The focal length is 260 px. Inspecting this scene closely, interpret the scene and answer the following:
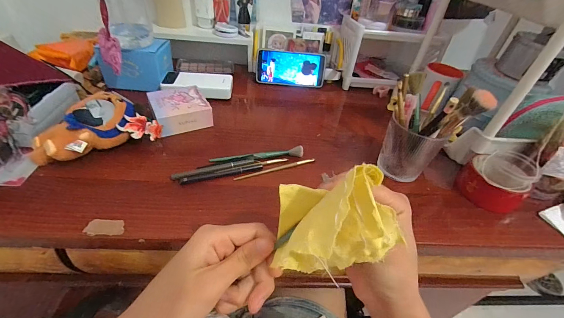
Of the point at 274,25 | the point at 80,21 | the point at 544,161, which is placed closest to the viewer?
the point at 544,161

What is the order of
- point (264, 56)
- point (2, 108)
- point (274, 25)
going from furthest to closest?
point (274, 25), point (264, 56), point (2, 108)

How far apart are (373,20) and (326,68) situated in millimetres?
143

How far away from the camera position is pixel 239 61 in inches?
27.02

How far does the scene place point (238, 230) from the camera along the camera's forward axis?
0.684ft

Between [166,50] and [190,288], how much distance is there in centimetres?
52.1

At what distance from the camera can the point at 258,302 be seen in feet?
0.642

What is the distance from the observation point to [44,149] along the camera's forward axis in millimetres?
356

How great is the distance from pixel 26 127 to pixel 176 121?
8.07 inches

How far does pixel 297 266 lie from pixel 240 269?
0.042m

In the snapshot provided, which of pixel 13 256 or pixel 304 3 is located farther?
pixel 304 3

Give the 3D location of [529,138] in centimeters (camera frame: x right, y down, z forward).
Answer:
(39.7, -3.3, 42.0)

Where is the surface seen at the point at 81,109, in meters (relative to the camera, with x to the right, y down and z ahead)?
(-0.306, -0.075, 0.400)

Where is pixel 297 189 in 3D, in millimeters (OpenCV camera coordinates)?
(11, 21, 180)

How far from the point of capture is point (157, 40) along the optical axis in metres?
0.538

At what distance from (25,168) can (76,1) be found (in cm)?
63.2

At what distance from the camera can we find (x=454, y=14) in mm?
734

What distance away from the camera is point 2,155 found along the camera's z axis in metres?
0.350

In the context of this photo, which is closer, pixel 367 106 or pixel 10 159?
pixel 10 159

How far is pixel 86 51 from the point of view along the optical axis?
1.813 ft

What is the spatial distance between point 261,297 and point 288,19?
68.9cm

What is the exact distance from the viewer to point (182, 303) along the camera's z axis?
178 mm
